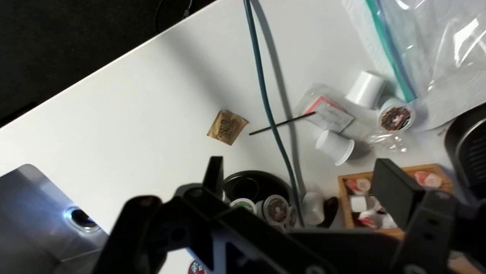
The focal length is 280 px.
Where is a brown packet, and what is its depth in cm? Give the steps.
Position in the image: (226, 127)
Edges: (213, 120), (238, 134)
Size in pixels = √((238 - 213)² + (134 - 120)²) = 29 px
True size ≈ 4.9 cm
Distance from the camera = focal length · true size / size in pixels = 280 · 4.9 / 29 = 47.3 cm
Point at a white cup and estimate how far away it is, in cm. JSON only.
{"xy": [335, 146], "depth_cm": 43.6}
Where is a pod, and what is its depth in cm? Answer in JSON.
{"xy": [396, 119], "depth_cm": 40.0}
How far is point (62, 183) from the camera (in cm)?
60.2
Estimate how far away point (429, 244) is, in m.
0.080
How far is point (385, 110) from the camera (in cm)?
39.8
